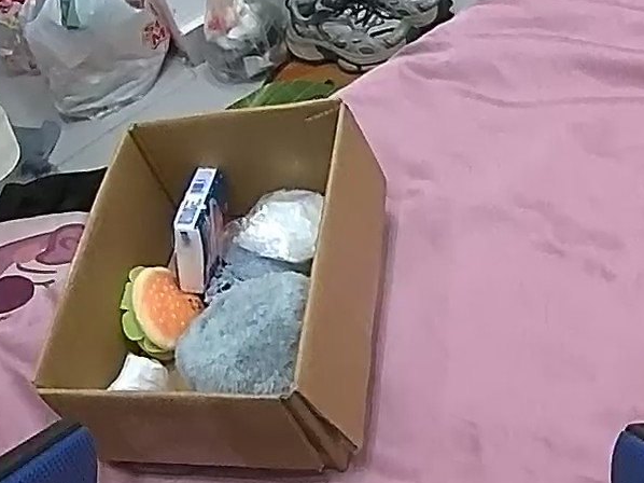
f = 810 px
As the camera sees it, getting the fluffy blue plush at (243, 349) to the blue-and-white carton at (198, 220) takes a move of 39 mm to the left, 64 mm up and 91 mm forward.
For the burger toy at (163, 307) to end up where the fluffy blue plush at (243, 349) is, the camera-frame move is 61 mm to the right, 12 mm down and 88 mm back.
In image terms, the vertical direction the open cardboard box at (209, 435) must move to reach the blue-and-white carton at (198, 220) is up.
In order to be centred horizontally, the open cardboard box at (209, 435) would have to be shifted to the right.
